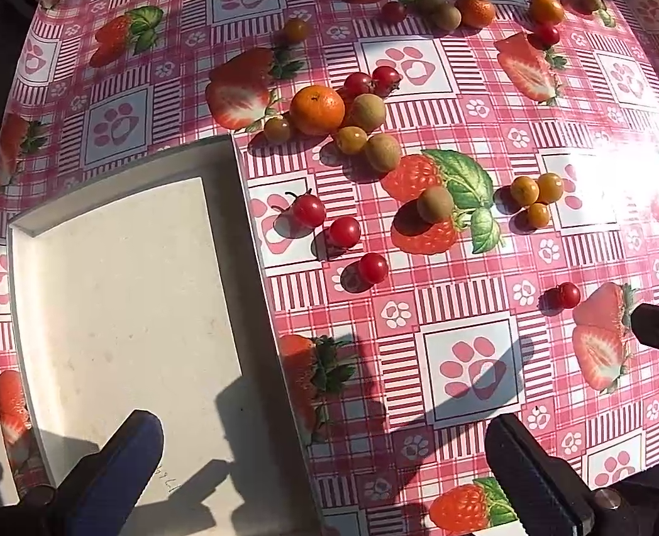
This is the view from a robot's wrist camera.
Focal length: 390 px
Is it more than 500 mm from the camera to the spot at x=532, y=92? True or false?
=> false
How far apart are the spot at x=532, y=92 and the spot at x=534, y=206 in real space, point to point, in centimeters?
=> 11.7
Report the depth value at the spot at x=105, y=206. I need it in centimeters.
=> 28.1
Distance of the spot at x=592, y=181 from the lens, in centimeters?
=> 27.3
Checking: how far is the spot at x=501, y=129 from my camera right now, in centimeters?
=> 28.3
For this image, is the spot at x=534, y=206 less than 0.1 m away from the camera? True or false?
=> false
